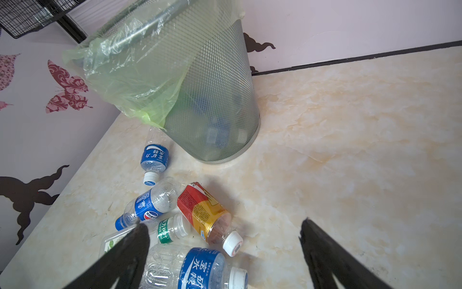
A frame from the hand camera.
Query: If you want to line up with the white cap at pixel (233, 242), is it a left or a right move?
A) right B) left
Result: A) right
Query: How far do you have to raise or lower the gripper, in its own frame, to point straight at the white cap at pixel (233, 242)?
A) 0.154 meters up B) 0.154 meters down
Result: B) 0.154 meters down
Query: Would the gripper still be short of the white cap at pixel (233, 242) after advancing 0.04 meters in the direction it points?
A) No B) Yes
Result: B) Yes
